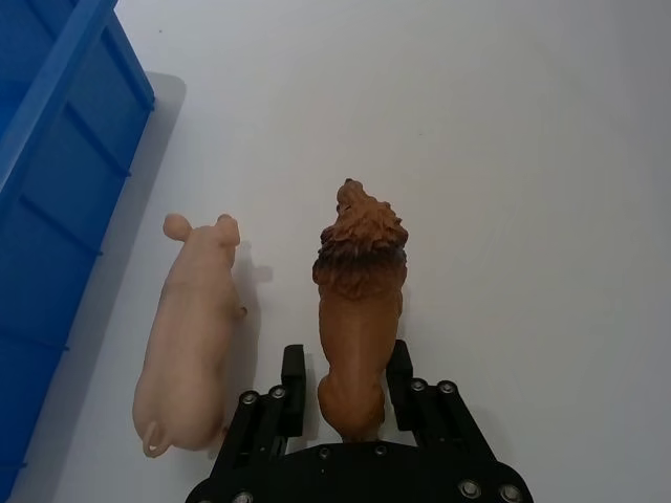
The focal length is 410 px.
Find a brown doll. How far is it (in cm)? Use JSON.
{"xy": [360, 269], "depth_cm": 14.4}
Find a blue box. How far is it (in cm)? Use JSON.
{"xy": [76, 89], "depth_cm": 17.4}
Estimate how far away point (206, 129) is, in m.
0.24
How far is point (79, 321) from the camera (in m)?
0.19
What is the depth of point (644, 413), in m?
0.17
